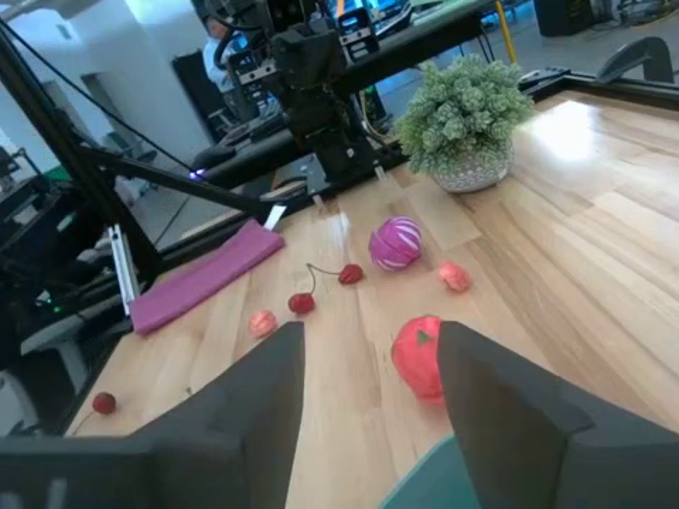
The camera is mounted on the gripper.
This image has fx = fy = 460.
What advance is still needed to bring the fingertips level with the red cherry at pixel (302, 303)? Tell me briefly.
Answer: I'd say 12.7 inches.
how far in front of the tool tip is the purple striped ball at pixel (392, 239), along the approach
Tell me briefly.
Answer: 12.9 inches from the fingertips.
Is the purple striped ball at pixel (392, 239) to the gripper's left or to its right? Tell me briefly.
Answer: Right for the purple striped ball at pixel (392, 239).
Which direction and how far sideways to align the fingertips with the red cherry at pixel (302, 303)? Tell me briefly.
Answer: That's 1.8 inches left.
